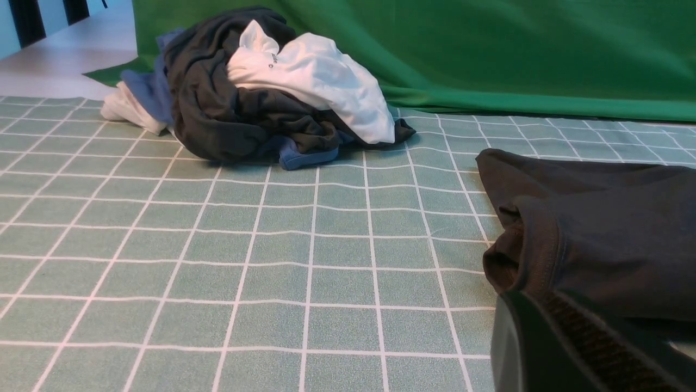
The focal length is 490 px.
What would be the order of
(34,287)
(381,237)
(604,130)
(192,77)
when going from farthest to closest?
(604,130)
(192,77)
(381,237)
(34,287)

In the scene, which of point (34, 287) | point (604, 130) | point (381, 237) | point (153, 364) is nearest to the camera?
point (153, 364)

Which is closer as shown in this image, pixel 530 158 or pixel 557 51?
pixel 530 158

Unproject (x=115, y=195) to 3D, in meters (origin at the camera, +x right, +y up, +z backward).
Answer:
(-0.203, 0.006, -0.428)

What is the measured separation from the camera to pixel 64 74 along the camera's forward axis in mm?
663

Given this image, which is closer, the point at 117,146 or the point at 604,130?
the point at 117,146

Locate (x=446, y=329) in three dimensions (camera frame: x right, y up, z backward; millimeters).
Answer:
(63, -83, -320)

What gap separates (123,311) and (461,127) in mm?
425

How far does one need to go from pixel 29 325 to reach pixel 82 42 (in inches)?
25.09

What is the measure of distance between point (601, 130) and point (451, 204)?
284 mm

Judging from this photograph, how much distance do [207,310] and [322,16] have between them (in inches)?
16.28

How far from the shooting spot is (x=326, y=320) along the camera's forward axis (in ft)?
1.047

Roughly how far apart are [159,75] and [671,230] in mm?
491

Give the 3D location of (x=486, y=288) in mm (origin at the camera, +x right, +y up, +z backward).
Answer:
(99, -63, -354)

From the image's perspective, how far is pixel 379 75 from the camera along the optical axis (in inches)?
24.80

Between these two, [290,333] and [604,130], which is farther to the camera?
[604,130]

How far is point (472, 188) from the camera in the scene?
47.9cm

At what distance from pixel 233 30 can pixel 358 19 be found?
166 millimetres

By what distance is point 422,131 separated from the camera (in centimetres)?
57.6

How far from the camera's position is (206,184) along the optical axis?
451mm

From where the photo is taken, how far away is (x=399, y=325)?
320mm

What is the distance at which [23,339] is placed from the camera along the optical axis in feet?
0.954

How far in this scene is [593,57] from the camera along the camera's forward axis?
62.2cm
